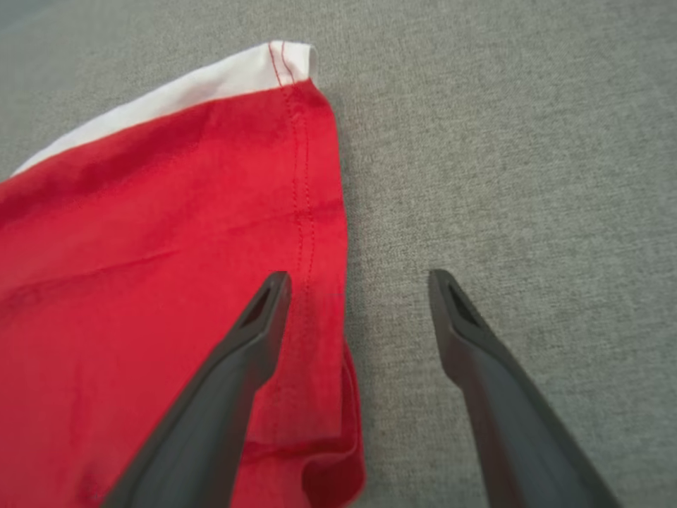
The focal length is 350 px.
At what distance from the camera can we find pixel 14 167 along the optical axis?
0.194m

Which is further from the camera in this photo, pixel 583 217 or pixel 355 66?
pixel 355 66

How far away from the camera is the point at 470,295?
0.114 metres

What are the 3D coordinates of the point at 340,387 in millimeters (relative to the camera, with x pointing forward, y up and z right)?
(113, -43, 1)

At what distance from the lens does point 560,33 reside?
0.442ft

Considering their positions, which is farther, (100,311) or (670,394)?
(100,311)

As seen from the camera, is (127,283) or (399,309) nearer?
(399,309)

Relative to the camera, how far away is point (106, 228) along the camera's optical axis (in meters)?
0.151

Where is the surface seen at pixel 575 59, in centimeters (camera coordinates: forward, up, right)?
(12.9, 7.5, 9.2)

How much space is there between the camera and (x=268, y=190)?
0.442 ft

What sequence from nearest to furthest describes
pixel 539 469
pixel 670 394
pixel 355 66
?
pixel 539 469, pixel 670 394, pixel 355 66

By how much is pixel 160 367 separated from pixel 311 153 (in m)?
0.098

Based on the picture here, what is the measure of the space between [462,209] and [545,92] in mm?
58

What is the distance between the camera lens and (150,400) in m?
0.127

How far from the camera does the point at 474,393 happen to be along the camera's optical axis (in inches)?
2.84

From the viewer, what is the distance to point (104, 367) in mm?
138

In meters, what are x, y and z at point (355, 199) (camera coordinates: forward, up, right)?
(0.132, 0.021, 0.007)

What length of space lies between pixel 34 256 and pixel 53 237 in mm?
13

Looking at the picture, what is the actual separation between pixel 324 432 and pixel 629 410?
0.089m

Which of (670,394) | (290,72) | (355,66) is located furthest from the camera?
(355,66)

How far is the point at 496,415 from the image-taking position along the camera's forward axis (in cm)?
6.4

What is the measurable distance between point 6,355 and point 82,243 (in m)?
0.061

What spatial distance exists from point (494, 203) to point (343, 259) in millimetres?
57
